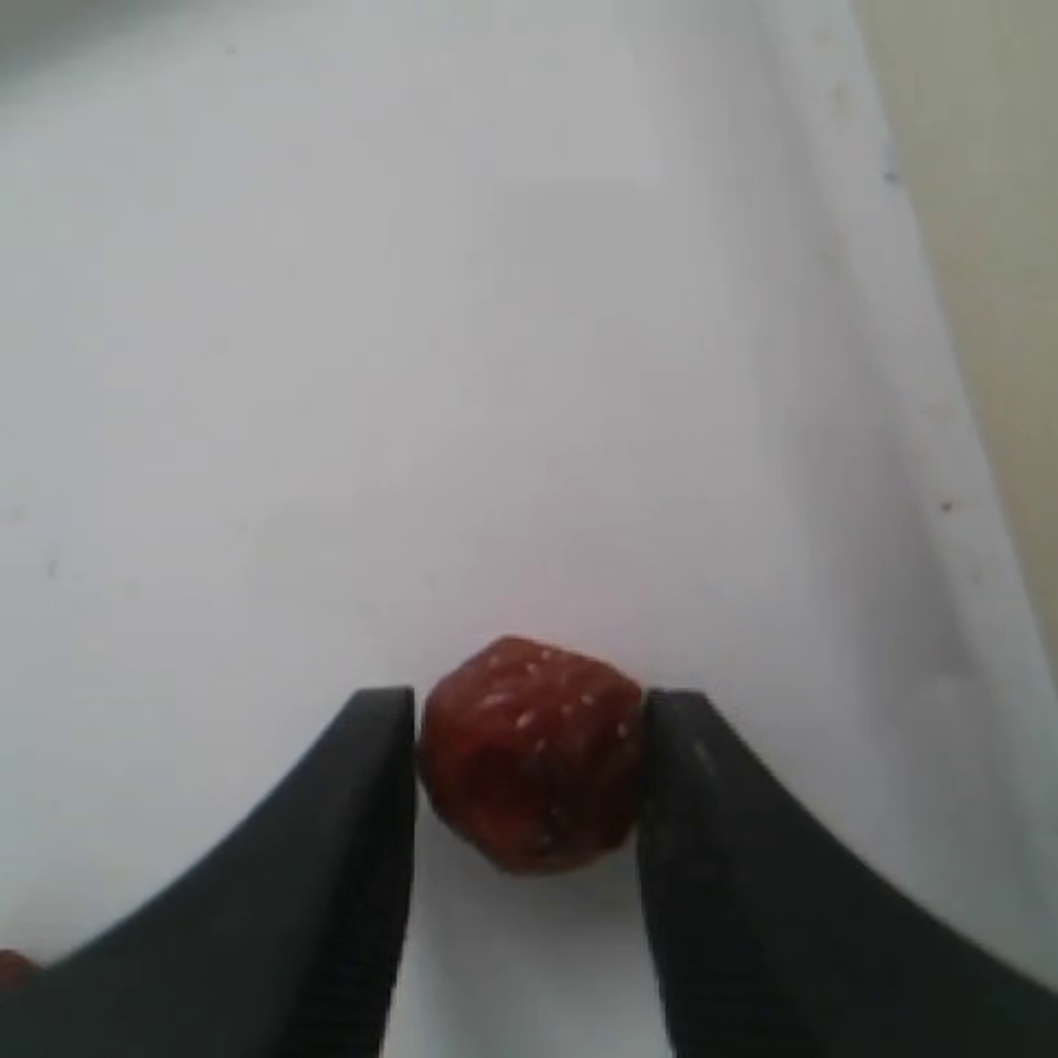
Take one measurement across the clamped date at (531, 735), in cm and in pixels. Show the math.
Actual size ~ 2.4 cm
Edges: (518, 874), (541, 642)
Apparent size = sqrt((541 - 518)**2 + (874 - 642)**2) = 233 px
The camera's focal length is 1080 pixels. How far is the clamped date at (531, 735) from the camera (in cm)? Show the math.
Distance = focal length * actual size / apparent size = 1080 * 2.4 / 233 = 11.1 cm
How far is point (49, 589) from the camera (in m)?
0.140
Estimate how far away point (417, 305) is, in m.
0.124
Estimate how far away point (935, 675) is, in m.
0.123
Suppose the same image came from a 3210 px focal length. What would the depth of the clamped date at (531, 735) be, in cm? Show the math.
Distance = focal length * actual size / apparent size = 3210 * 2.4 / 233 = 33.1 cm
